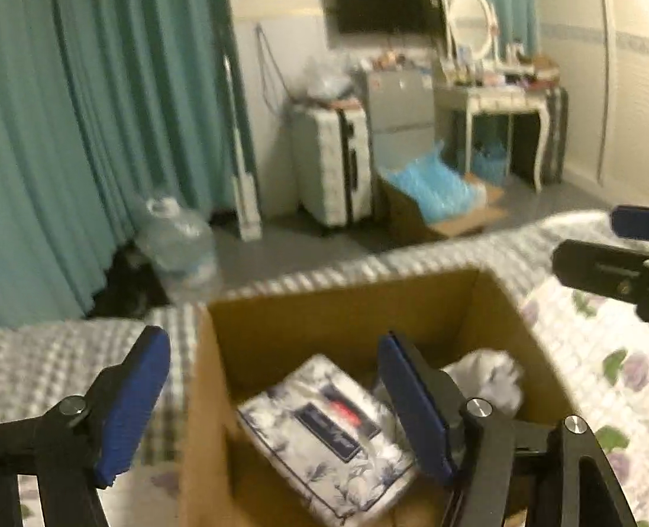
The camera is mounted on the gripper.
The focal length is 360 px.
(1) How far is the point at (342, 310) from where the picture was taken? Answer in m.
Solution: around 0.27 meters
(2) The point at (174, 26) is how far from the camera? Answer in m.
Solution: around 1.46 meters
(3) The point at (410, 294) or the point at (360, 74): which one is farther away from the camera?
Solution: the point at (360, 74)
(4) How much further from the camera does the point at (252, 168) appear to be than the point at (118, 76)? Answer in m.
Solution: around 0.48 meters
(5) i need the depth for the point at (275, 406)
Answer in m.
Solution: around 0.24 meters
